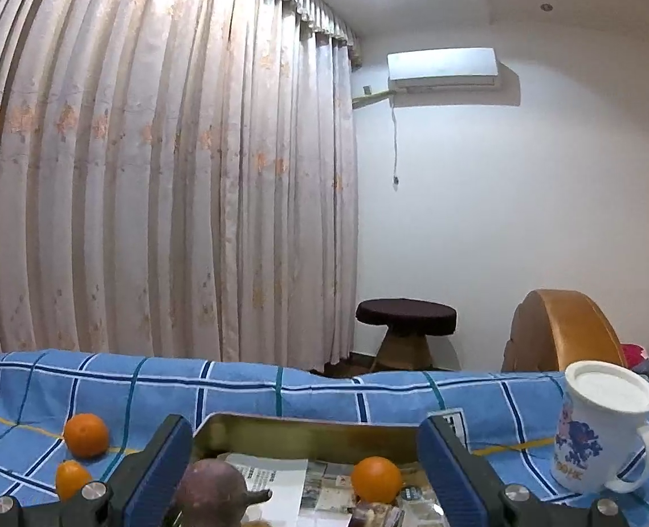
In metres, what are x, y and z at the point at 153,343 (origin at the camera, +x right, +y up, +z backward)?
(-0.645, -0.286, -1.183)

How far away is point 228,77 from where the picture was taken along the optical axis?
1432 mm

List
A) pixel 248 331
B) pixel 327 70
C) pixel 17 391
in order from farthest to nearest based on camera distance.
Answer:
pixel 327 70 > pixel 248 331 > pixel 17 391

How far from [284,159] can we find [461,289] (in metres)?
1.442

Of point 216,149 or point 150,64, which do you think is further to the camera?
point 216,149

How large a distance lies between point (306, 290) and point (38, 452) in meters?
1.876

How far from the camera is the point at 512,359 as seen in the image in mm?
1676

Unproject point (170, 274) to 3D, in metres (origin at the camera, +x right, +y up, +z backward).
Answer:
(-0.588, -0.027, -1.256)

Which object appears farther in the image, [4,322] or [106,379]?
[4,322]

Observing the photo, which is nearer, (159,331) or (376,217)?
(159,331)

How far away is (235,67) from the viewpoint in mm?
1441

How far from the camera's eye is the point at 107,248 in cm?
104.6

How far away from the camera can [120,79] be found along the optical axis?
40.07 inches

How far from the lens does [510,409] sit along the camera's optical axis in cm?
29.0

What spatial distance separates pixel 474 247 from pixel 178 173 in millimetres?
1883

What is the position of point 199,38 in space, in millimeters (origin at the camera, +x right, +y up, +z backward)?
(-528, 1049, -1272)

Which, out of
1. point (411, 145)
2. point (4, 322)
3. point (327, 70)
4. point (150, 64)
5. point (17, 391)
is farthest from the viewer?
point (411, 145)

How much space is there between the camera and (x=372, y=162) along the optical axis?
2548 mm

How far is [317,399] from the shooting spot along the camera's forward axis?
0.298m

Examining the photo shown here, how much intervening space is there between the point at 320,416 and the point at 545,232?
7.597 feet

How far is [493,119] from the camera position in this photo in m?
2.141

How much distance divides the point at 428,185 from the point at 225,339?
5.694 feet

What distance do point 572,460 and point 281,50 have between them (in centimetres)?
213.3
